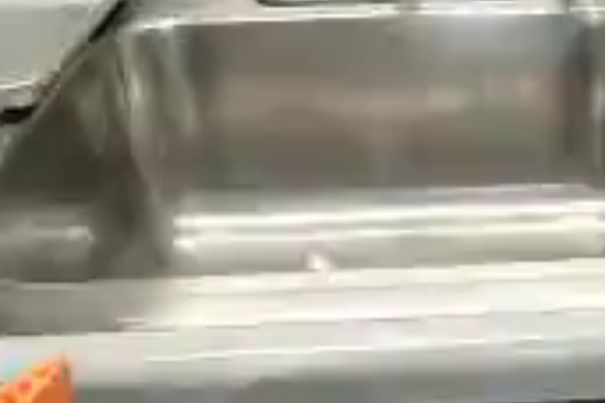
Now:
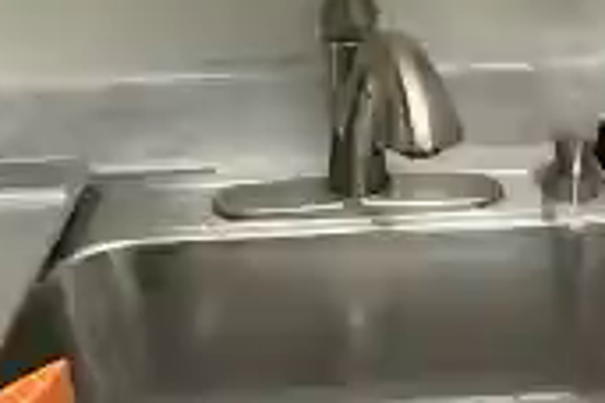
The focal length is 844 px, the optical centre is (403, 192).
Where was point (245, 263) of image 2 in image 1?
[285, 46]
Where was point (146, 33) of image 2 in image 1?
out of view
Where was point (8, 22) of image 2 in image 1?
out of view
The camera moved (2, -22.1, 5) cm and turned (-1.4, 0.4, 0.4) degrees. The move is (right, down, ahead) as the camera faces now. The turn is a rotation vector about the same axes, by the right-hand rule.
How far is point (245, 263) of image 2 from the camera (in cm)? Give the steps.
In image 1: (285, 46)
Lens distortion: small
Without the rotation = (285, 46) rotated by (1.4, -0.4, -0.4) degrees = (277, 25)
Disparity in y = 25 - 263 = -238 px
Pixels from centre = 25 - 192 = -167 px
Depth = (focal length · move down - pixels from centre · move ahead) / disparity = (844 · (-22.1) - (-167) · 5) / (-238) = (-18652.4 - (-835)) / (-238) = -17817.4 / (-238) = 74.9 cm
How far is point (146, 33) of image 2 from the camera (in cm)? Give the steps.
In image 1: out of view, so can't triangulate
Depth ≈ 79.3 cm
